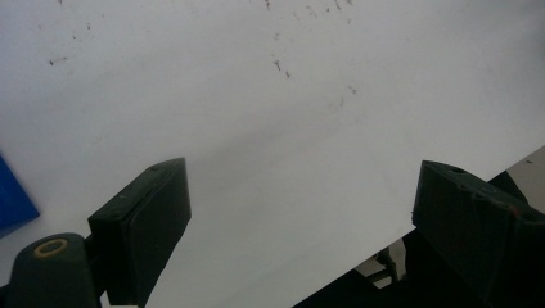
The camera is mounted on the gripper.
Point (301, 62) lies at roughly 205 mm from the camera.
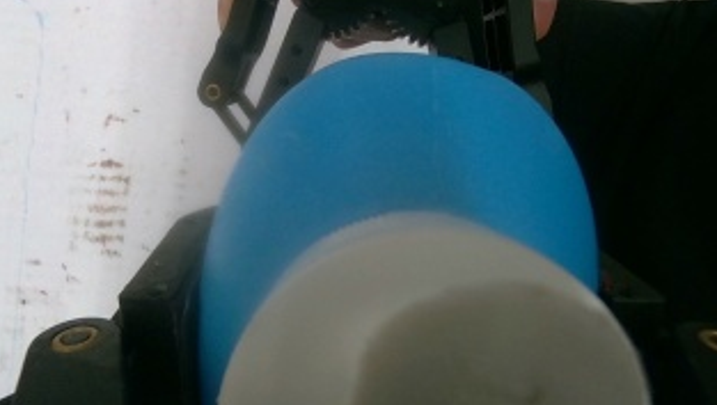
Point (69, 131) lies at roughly 355 mm from the camera.
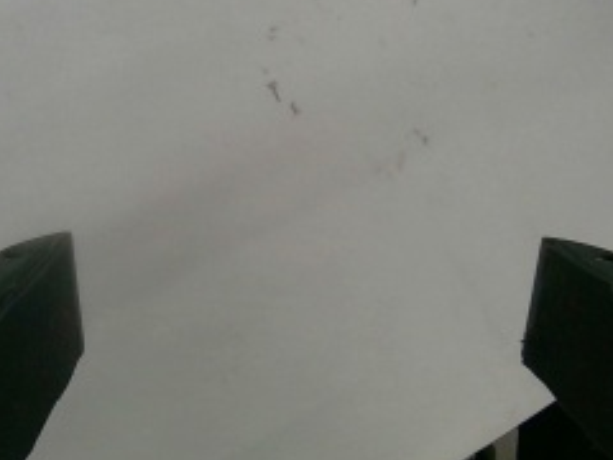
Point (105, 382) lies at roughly 186 mm from the camera.
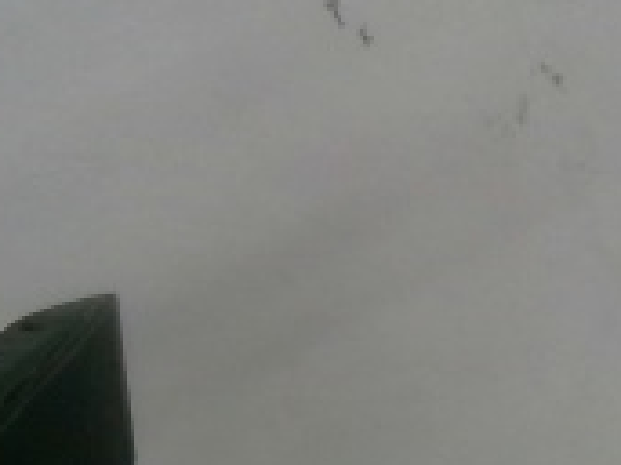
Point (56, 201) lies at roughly 198 mm from the camera.
